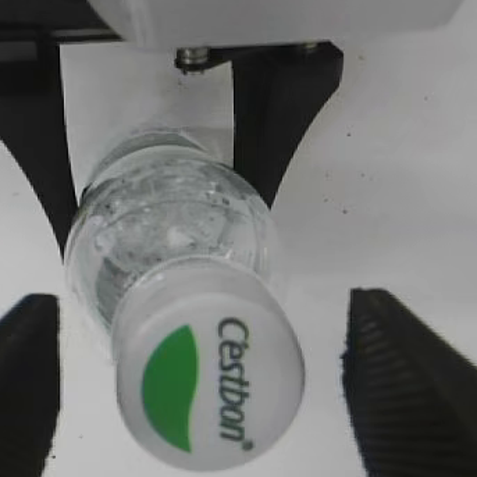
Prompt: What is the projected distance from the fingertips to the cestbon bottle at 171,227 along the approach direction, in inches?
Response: 1.6 inches

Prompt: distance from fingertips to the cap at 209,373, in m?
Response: 0.012 metres

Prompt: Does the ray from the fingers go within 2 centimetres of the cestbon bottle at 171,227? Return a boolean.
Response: true

